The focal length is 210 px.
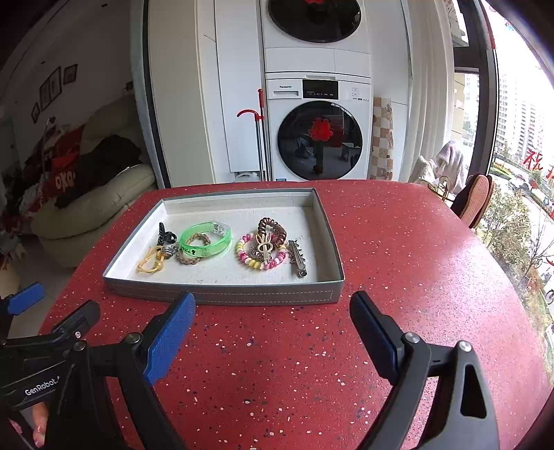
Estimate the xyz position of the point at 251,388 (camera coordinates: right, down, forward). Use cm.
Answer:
(-1.7, 12.8, 14.6)

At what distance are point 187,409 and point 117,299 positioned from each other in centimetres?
17.7

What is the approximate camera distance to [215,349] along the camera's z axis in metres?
0.18

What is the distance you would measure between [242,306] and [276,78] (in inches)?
45.19

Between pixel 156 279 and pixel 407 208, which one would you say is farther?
pixel 407 208

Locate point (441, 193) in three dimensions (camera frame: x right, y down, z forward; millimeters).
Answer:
(681, -173, 639)

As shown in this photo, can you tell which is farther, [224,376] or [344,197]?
[344,197]

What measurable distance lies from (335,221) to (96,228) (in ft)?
3.47

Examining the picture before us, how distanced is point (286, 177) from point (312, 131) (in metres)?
0.33

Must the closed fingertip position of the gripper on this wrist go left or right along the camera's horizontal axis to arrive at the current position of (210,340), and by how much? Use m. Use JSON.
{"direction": "left", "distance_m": 0.061}

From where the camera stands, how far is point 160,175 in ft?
3.33

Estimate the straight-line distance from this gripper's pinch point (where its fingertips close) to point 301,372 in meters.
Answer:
0.09

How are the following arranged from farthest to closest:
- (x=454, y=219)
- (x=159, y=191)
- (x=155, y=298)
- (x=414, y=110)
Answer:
(x=414, y=110) > (x=159, y=191) > (x=454, y=219) > (x=155, y=298)

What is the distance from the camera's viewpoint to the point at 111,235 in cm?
35.4

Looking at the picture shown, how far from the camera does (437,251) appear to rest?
10.10 inches

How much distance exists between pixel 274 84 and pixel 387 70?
76.9cm

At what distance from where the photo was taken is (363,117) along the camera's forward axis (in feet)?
3.25

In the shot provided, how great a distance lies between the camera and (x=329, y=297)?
20.5cm

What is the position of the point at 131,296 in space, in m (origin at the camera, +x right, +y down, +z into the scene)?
(-0.179, 0.077, 0.223)

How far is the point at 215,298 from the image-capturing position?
0.685ft

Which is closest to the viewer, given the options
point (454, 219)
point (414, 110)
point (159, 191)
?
point (454, 219)

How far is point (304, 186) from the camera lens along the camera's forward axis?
17.90 inches

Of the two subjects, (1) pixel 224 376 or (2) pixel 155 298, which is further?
(2) pixel 155 298

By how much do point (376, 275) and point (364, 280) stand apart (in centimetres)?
2.0

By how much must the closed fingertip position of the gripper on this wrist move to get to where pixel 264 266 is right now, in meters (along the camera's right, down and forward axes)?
(-0.010, -0.001, 0.122)

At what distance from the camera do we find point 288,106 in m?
1.00

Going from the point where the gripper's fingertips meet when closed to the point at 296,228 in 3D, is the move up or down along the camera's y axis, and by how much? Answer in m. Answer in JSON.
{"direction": "up", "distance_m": 0.048}
